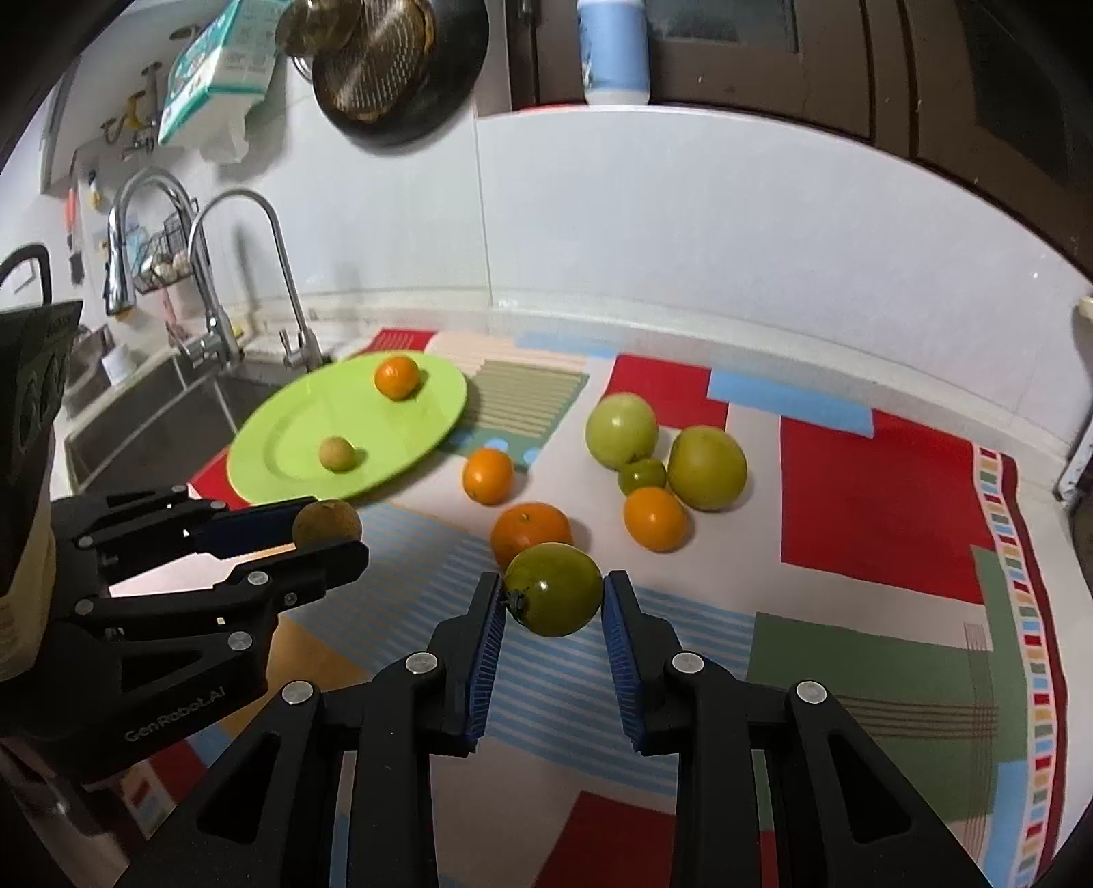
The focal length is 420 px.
Order the tap and the green tomato by distance to the camera: which is closest?
A: the green tomato
B: the tap
Answer: A
Planning a pinch grasp: is the green tomato narrower than the 0.05 m finger gap?
A: No
B: Yes
Answer: B
